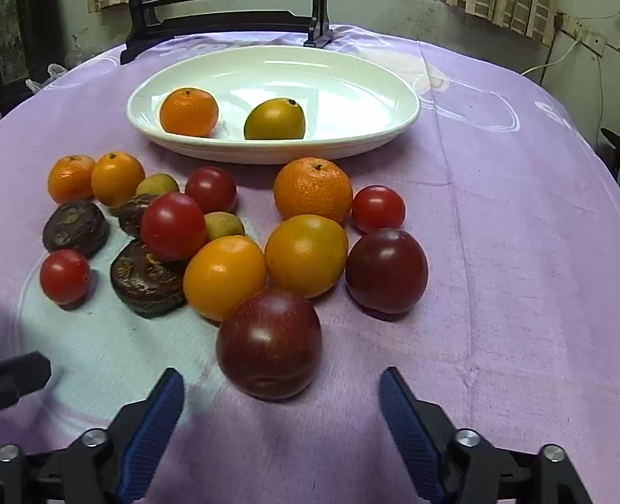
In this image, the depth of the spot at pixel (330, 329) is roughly 0.145m.
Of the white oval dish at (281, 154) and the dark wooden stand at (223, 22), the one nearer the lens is the white oval dish.
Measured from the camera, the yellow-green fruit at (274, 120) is 0.192m away.
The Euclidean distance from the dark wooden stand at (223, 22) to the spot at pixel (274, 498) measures 0.631m.
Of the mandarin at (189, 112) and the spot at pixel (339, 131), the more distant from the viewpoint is the spot at pixel (339, 131).
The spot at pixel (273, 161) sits 0.197m from the camera.
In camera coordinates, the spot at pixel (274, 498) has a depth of 0.095m.
